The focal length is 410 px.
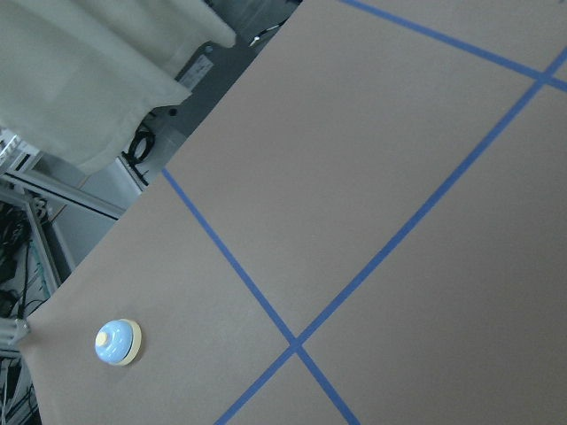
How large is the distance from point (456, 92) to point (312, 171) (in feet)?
0.64

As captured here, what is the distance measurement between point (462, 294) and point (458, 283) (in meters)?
0.01

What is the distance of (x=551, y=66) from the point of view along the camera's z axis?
43.1cm

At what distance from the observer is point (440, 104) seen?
0.48 meters

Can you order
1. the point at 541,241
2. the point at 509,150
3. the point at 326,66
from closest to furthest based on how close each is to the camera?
1. the point at 541,241
2. the point at 509,150
3. the point at 326,66

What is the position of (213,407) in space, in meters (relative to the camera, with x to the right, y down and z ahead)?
(-0.085, 0.233, 0.494)

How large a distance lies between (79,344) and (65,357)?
0.112 feet

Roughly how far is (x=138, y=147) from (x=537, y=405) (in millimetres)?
1966

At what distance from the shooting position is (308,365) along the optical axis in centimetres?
45.2

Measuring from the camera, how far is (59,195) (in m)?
1.26

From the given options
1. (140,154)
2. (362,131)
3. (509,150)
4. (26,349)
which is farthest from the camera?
(140,154)

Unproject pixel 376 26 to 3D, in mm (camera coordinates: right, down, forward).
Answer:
(129, -262, 573)

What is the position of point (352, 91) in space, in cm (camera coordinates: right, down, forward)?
(9.3, -16.5, 55.5)

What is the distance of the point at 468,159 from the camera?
17.39 inches

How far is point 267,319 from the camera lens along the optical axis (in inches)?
19.65

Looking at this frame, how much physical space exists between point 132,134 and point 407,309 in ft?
3.59

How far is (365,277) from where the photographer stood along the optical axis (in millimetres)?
455

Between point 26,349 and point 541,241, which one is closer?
point 541,241

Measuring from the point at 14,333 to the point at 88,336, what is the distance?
0.514ft

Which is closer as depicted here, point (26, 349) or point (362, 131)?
point (362, 131)

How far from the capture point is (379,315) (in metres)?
0.43

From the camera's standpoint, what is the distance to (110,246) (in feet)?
2.30

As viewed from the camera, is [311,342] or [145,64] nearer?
[311,342]
